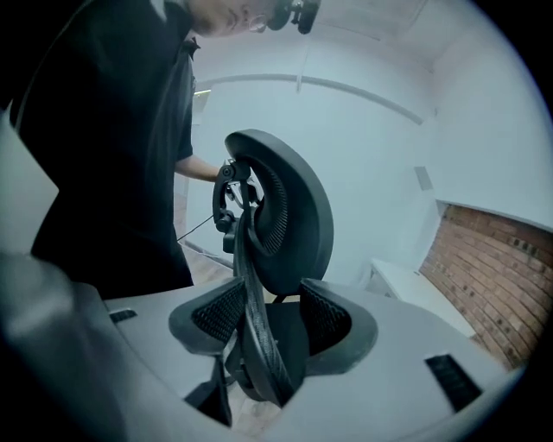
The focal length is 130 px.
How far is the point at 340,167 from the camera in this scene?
102.2cm

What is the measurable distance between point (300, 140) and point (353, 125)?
51.1 centimetres

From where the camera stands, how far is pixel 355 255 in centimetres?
107.5

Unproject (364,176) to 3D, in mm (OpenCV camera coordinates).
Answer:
(772, -361, 978)

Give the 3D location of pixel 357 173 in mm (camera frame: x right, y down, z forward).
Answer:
(710, -383, 991)

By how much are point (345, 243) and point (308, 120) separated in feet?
3.848

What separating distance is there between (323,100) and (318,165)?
0.647 metres

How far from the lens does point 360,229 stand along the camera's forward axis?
3.424 feet

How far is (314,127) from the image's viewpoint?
3.309ft

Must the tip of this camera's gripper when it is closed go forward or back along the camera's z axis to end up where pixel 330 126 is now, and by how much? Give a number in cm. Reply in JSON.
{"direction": "forward", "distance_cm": 86.4}

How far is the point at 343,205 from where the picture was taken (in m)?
1.062

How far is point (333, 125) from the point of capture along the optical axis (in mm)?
962

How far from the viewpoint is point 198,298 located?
0.055m

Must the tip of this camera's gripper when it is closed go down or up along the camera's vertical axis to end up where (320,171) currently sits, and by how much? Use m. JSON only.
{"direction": "up", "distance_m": 0.461}

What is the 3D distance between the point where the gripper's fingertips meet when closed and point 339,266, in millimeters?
1258

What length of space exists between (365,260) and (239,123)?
6.023 feet

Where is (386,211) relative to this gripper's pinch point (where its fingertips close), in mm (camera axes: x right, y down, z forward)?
(1002, -109, 853)

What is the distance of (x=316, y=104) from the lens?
95.3 cm

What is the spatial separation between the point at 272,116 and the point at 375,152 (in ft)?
3.288

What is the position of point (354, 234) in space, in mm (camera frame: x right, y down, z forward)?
(715, 146, 1064)

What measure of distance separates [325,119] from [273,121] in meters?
0.479

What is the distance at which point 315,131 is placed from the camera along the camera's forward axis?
101.3cm
